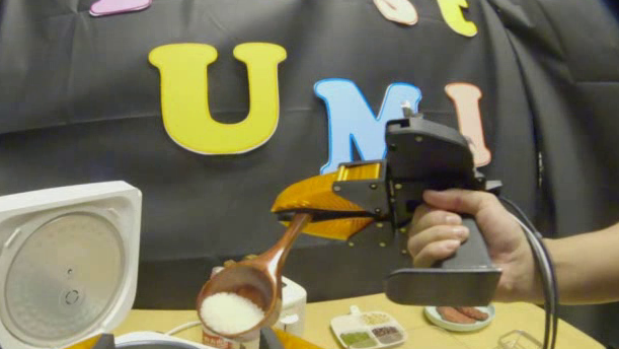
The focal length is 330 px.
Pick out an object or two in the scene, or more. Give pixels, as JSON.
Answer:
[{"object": "wooden spoon", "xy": [248, 294]}]

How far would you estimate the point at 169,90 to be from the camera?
2.466 feet

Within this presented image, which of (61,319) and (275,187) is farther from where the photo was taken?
(275,187)

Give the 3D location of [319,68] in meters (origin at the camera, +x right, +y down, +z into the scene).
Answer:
(0.050, -0.348, 0.916)

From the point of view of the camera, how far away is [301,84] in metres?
0.90

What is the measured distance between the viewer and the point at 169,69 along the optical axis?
0.75 meters

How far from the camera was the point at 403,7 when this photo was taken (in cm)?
102.4

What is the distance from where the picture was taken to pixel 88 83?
676 mm

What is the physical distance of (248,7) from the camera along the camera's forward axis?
840 millimetres

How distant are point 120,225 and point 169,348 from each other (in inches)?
9.70

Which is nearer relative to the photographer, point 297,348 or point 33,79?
point 297,348

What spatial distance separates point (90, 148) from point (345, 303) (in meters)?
0.90

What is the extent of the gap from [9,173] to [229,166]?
61.4cm

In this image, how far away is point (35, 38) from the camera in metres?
0.61

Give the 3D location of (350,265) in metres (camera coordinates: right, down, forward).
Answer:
(0.137, 0.301, 0.949)

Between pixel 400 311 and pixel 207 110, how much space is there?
84.7 centimetres

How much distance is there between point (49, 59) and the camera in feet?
2.06

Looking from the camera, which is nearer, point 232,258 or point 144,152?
point 144,152
